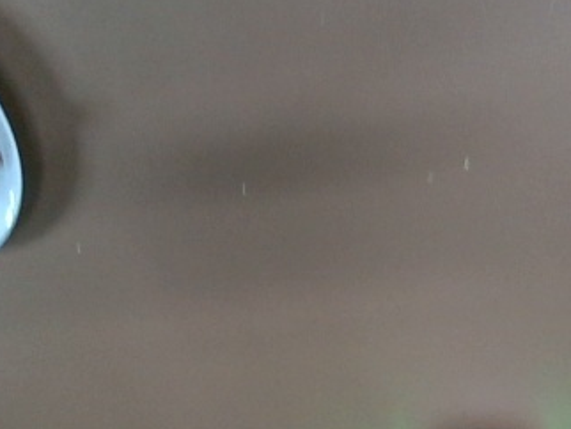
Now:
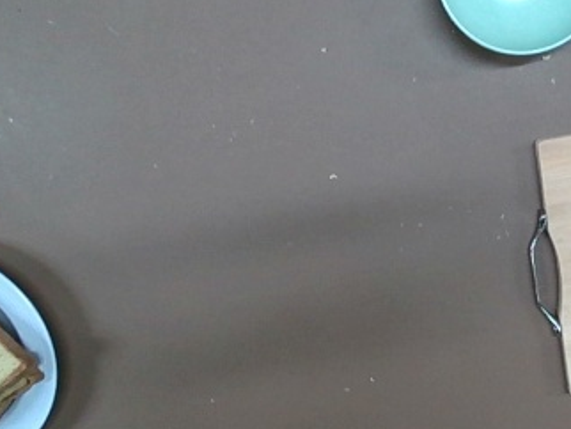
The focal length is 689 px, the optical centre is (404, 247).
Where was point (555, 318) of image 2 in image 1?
out of view
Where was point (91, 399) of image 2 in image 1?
[75, 185]
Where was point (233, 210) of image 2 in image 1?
out of view
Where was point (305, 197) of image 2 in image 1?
out of view
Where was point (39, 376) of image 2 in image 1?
out of view
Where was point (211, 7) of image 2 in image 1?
out of view
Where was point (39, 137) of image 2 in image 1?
out of view
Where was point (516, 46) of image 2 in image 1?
out of view
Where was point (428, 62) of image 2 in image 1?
out of view
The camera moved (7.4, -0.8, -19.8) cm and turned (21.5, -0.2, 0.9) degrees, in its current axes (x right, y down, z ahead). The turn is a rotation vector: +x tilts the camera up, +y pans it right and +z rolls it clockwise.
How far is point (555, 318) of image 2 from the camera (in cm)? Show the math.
In image 1: out of view, so can't triangulate
Depth by eye ≈ 62.1 cm
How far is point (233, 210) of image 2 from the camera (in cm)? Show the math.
In image 1: out of view, so can't triangulate
Depth by eye ≈ 62.0 cm
